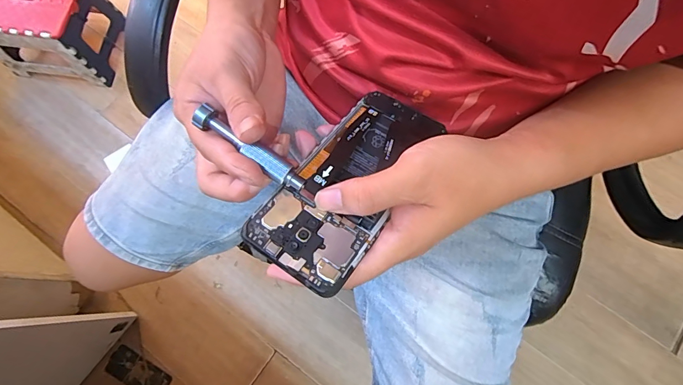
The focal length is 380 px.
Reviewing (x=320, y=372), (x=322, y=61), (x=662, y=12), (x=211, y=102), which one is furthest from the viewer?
(x=320, y=372)

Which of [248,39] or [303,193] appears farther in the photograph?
[248,39]

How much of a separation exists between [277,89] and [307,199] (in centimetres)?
11.6

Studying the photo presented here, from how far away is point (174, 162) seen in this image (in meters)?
0.43

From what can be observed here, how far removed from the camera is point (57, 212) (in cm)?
102.6

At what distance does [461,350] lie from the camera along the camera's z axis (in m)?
0.40

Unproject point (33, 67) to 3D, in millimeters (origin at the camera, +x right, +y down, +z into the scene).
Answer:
(-887, -361, 1100)

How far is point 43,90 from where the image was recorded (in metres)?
1.15

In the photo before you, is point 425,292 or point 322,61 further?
point 425,292

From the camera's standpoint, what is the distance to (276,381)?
911mm

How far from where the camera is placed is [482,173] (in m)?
0.24

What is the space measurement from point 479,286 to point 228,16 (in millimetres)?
344

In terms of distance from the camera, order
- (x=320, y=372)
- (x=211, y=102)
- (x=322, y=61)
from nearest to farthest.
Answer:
(x=211, y=102), (x=322, y=61), (x=320, y=372)

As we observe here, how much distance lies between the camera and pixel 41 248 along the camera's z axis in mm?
912

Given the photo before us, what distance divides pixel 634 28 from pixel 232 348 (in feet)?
3.22

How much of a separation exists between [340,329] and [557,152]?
795 mm

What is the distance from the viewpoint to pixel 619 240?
3.219 feet

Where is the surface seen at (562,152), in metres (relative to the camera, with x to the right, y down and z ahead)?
(0.149, -0.027, 0.258)

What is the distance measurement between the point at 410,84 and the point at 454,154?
0.09 m

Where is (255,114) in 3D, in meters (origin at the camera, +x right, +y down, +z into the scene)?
(-0.054, -0.050, 0.242)

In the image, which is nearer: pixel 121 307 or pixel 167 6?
pixel 167 6

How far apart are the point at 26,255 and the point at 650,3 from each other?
109.3 centimetres

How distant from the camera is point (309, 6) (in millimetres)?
348
